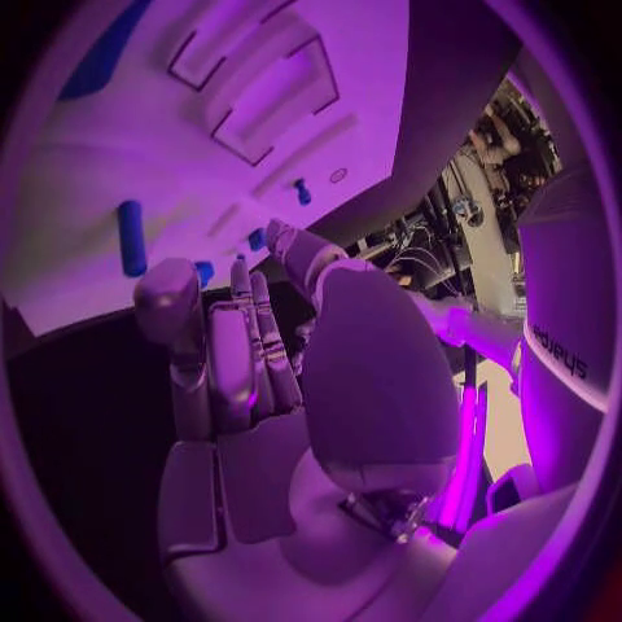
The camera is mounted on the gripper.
Find the distance between the spot at pixel (445, 196) and the camera. 49.0 cm.
The spot at pixel (172, 210) is how far from the camera? 11.2 cm.
How far away from the viewer does the spot at pixel (232, 224) sit? 18.2 cm.
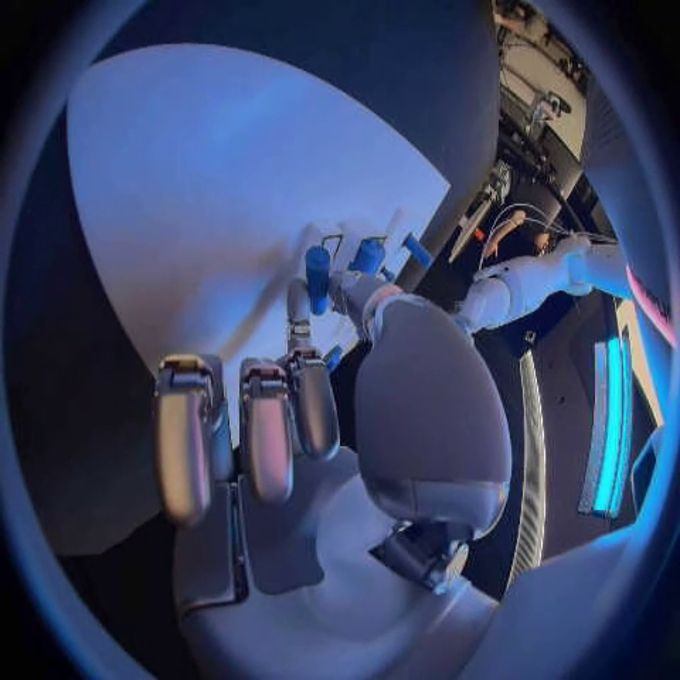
Find the distance between the spot at pixel (444, 207) and the camera. 30.2 cm.
The spot at pixel (279, 224) is how far from the camera? 9.7 cm.
How far away from the viewer does the spot at pixel (318, 182) sit? 9.5 cm.
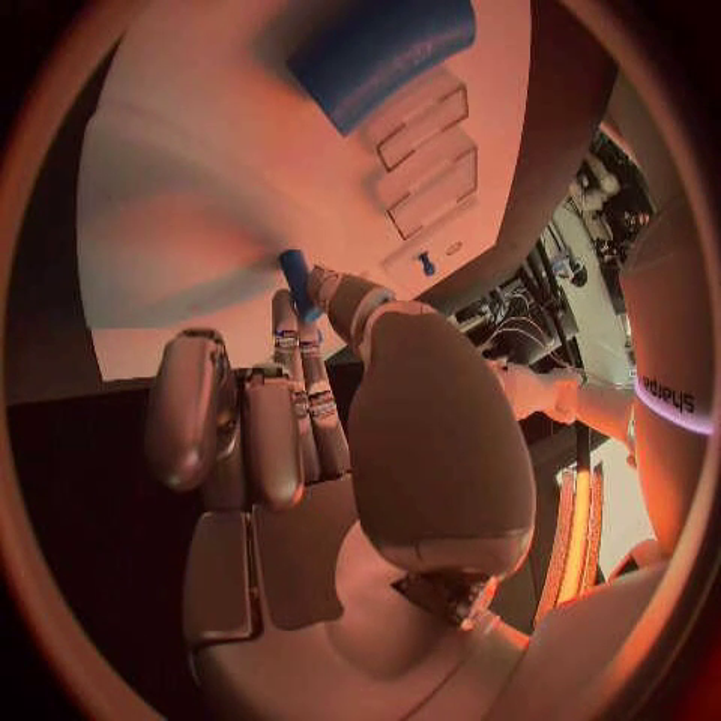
Find the distance between the spot at pixel (514, 218) and the camera. 21.6 cm.
The spot at pixel (517, 203) is how far from the camera? 18.3 cm.
How far away from the viewer does the spot at pixel (511, 217) sit? 21.0 cm.
